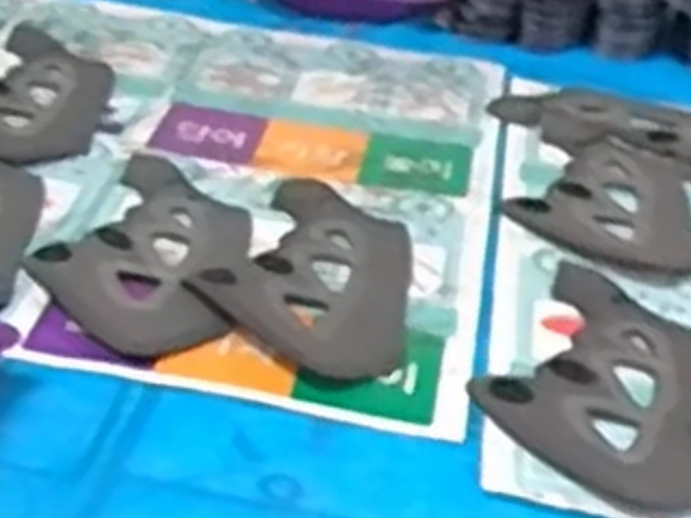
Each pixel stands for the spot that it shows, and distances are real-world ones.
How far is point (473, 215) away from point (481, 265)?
0.065 meters

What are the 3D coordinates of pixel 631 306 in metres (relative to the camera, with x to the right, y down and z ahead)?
(0.158, 0.027, 0.840)

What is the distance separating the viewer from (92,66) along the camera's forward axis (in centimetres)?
106.2

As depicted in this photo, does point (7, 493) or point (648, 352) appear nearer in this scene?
point (7, 493)

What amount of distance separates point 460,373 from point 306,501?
0.139 metres

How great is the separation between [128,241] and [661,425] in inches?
12.02

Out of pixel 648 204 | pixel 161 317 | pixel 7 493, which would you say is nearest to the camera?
pixel 7 493

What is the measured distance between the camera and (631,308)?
837 millimetres

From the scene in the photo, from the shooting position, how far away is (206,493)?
0.649 m

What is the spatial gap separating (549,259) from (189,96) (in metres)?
0.304

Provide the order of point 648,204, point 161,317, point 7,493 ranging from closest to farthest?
point 7,493 → point 161,317 → point 648,204

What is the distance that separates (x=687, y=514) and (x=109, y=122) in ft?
1.575

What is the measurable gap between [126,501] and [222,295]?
0.587 ft

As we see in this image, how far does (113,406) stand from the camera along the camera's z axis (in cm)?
69.5

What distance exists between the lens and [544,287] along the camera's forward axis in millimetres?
857

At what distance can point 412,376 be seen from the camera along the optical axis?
752 millimetres

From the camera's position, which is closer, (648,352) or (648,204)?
(648,352)

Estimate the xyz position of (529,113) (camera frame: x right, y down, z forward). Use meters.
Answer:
(0.131, -0.105, 1.075)

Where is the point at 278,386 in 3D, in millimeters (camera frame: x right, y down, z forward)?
(-34, 65, 732)

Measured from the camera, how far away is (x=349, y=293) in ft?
2.675

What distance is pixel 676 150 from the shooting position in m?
1.038

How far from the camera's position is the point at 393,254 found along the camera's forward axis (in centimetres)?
85.8
